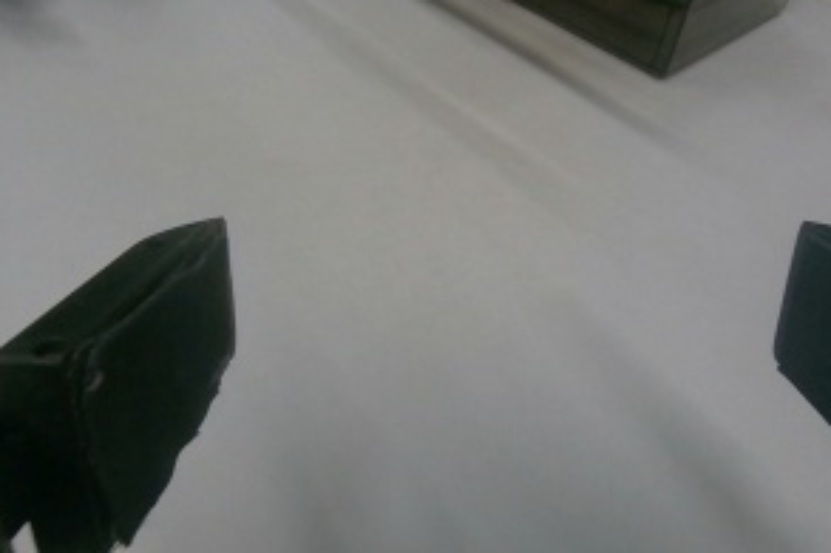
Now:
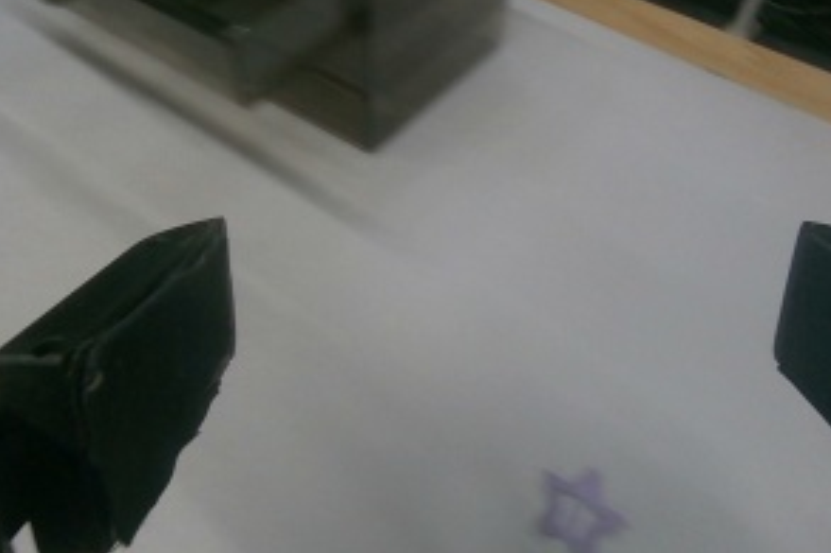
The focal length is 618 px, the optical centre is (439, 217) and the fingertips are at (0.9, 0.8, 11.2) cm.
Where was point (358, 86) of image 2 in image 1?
[670, 0]
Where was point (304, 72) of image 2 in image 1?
out of view
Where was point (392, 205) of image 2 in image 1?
[690, 128]
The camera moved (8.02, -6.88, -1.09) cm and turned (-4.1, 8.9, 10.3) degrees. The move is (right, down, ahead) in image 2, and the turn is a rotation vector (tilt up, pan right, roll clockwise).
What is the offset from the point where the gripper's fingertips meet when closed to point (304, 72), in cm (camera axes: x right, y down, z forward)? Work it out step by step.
In image 1: out of view, so can't triangulate
Estimated depth ≈ 30.5 cm
Right of the camera = (x - centre x) * depth / focal length = (304 - 439) * 30.5 / 618 = -6.7 cm
Down from the camera = (y - centre y) * depth / focal length = (72 - 217) * 30.5 / 618 = -7.2 cm
Offset = (right, down, depth) - fingertips = (-6.7, -7.2, 30.5) - (0.9, 0.8, 11.2) = (-7.6, -8.0, 19.3) cm
Between the fingers? no
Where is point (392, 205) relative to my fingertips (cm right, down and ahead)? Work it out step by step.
In image 1: (690, 128)
Lens distortion: small
Without the rotation = (690, 128) rotated by (4.1, -8.9, -10.3) degrees = (564, 54)
Shift in x = 564 - 392 = 172 px
Pixels from centre = 564 - 439 = 125 px
Depth = (focal length * move right - pixels from centre * move ahead) / shift = (618 * 8.02 - 125 * (-1.09)) / 172 = (4956.36 - (-136.25)) / 172 = 5092.61 / 172 = 29.6 cm
Right of the camera = (x - centre x) * depth / focal length = (392 - 439) * 29.6 / 618 = -2.3 cm
Down from the camera = (y - centre y) * depth / focal length = (205 - 217) * 29.6 / 618 = -0.6 cm
Offset = (right, down, depth) - fingertips = (-2.3, -0.6, 29.6) - (0.9, 0.8, 11.2) = (-3.2, -1.4, 18.4) cm
Between the fingers? no
